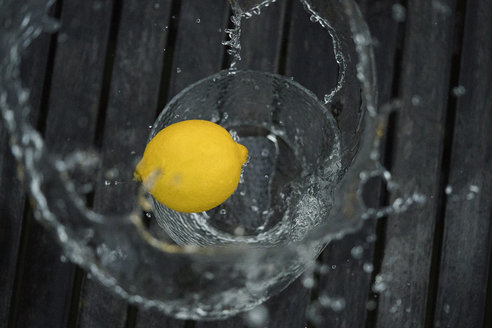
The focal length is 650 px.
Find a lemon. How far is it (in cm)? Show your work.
Position in the image: (192, 165)
Edges: (135, 176), (247, 155)
Apparent size = √((247 - 135)² + (176 - 155)²) = 114 px
True size ≈ 8.3 cm
Depth = focal length × true size / apparent size = 650 × 8.3 / 114 = 47.3 cm
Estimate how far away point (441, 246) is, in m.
0.627
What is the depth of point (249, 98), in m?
0.553
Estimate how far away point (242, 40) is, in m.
0.610
